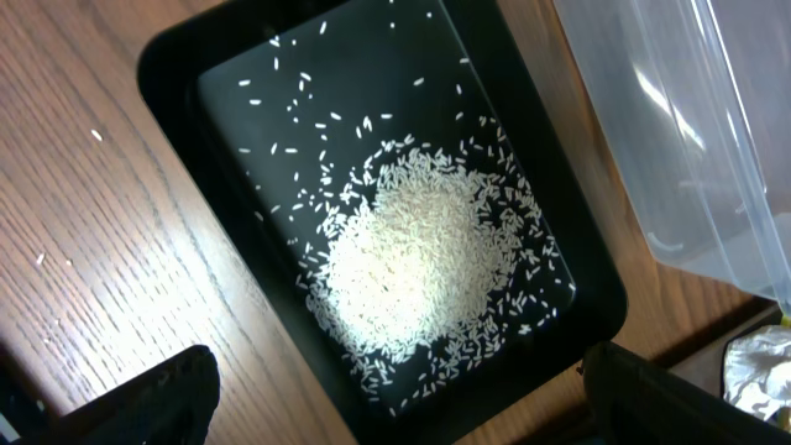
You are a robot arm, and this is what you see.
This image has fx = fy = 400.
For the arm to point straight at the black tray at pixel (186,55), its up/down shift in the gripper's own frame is 6.0 cm up.
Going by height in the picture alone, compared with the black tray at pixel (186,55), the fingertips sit lower.
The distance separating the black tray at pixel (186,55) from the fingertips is 19.9 cm.
